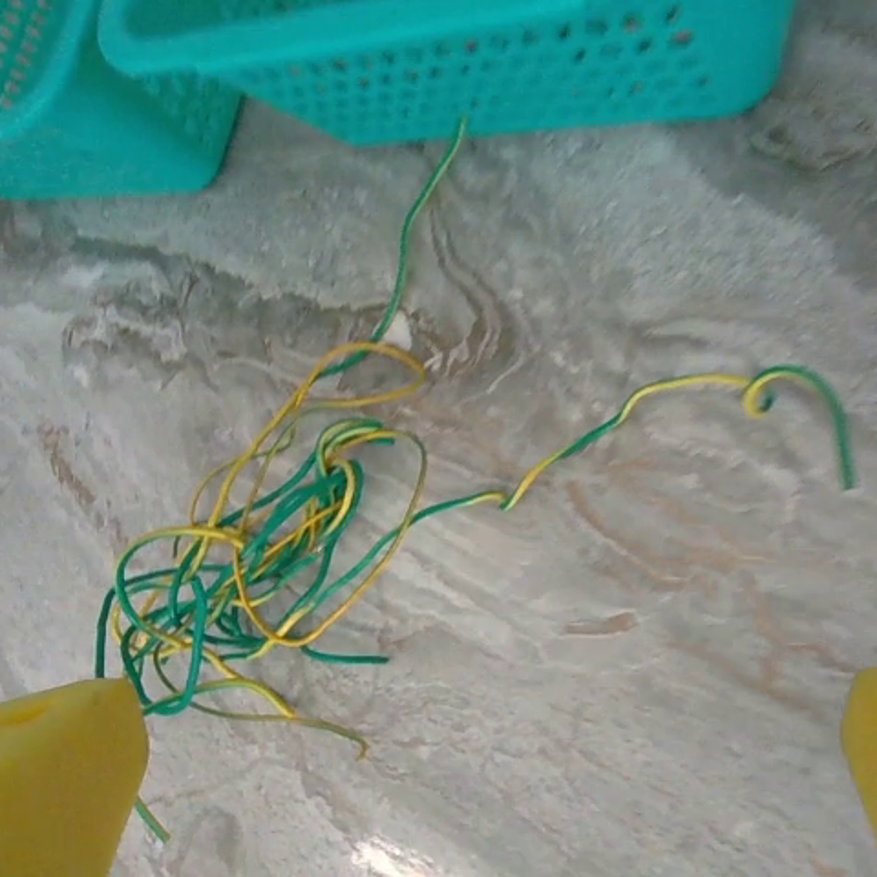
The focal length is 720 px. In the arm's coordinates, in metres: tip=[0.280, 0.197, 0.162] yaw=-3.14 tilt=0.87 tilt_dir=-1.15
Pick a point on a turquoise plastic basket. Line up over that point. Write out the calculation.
Turquoise plastic basket: at (377, 72)
Where the gripper would land: (700, 691)
Offset right in the picture: about -0.072 m
Offset up in the picture: about 0.203 m
Picture right, in the arm's axes = (cos(yaw), sin(yaw)) = (cos(-3.14), sin(-3.14)) = (-1.000, -0.002)
Picture up, in the arm's axes = (-sin(yaw), cos(yaw)) = (0.002, -1.000)
Move = offset right * picture right + offset up * picture up = -0.072 * (-1.000, -0.002) + 0.203 * (0.002, -1.000) = (0.072, -0.203) m
New position = tip + move = (0.280, 0.197) + (0.072, -0.203) = (0.352, -0.006) m
Distance to move = sqrt(0.072^2 + (-0.203)^2) = 0.215 m
Lined up before the move (within 0.02 m)? 0.215 >= 0.02, so no
